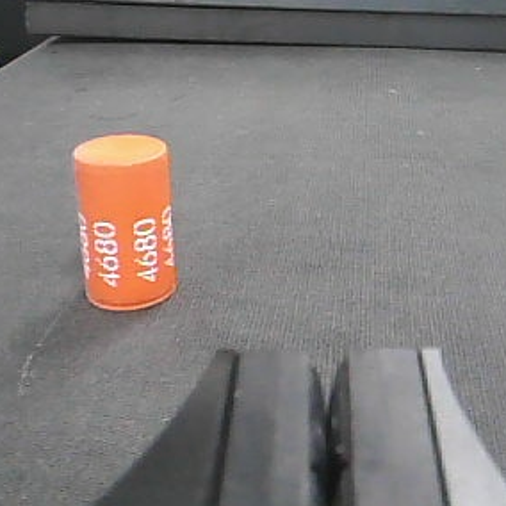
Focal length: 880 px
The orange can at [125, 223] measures 4.4 cm across.
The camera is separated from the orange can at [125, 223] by 41.9 cm.
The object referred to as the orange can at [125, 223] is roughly 8.8 cm long.
